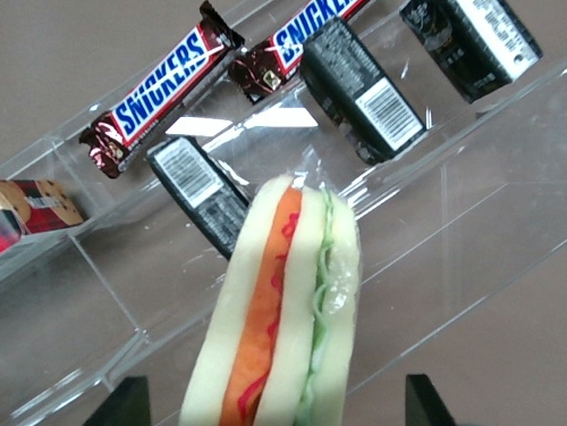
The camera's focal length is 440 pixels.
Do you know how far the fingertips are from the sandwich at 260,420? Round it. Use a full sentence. The distance from the fingertips to the sandwich at 260,420 is 2 cm.
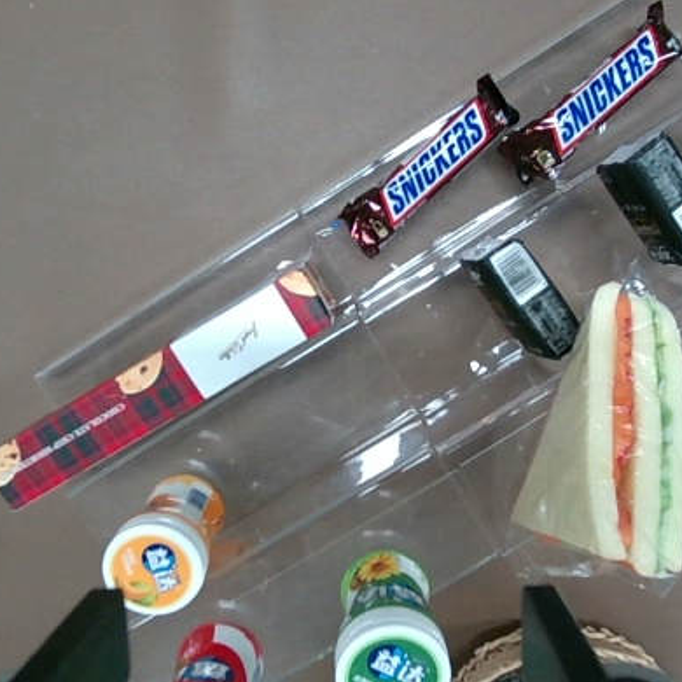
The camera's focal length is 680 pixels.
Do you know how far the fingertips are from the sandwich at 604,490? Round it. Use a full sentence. The distance from the fingertips to the sandwich at 604,490 is 17 cm.
